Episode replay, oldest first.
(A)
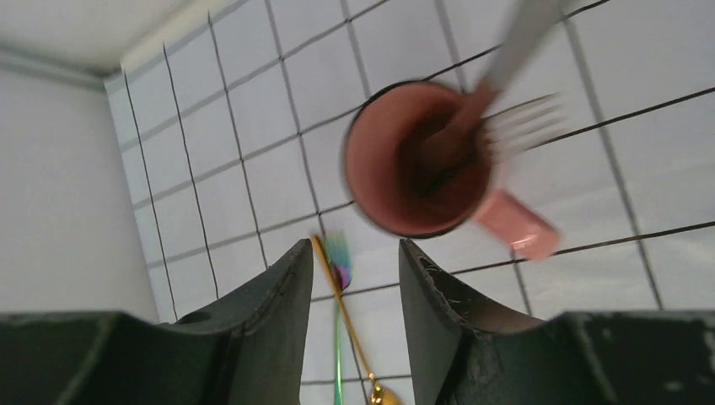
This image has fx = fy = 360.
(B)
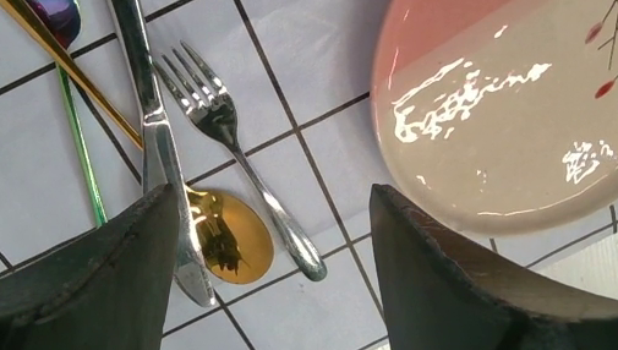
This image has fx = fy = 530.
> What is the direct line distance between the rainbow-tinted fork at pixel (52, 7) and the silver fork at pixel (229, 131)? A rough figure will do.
10 cm
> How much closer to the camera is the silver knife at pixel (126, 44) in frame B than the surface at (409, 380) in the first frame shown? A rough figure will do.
10 cm
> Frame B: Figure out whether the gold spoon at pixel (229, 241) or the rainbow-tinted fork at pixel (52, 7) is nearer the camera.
the rainbow-tinted fork
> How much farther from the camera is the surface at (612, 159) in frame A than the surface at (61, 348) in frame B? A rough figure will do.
18 cm
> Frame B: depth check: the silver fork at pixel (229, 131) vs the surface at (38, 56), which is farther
the silver fork at pixel (229, 131)
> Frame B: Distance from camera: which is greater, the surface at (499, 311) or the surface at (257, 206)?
the surface at (257, 206)
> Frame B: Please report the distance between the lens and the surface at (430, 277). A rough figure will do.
9 cm
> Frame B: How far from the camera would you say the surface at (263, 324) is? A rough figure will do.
33 cm
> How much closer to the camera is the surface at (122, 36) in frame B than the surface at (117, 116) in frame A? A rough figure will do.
28 cm
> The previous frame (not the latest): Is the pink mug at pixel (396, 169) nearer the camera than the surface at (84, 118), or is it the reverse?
the pink mug at pixel (396, 169)
